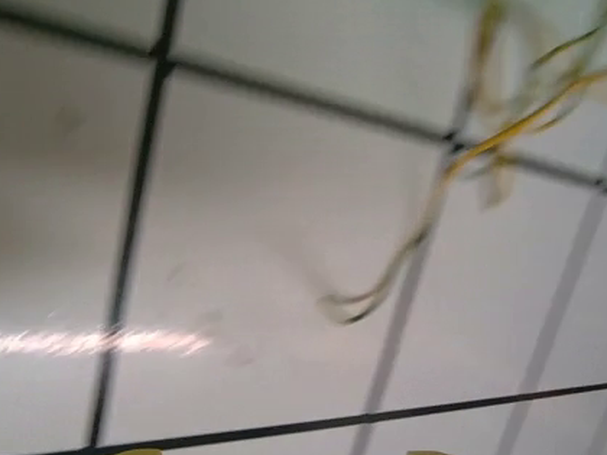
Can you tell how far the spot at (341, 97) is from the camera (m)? 0.157 m
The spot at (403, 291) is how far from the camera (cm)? 19.4 cm
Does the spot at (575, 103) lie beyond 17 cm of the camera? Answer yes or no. yes
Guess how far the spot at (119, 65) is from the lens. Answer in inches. 4.8 in
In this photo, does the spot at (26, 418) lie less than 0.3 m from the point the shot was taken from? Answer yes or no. yes
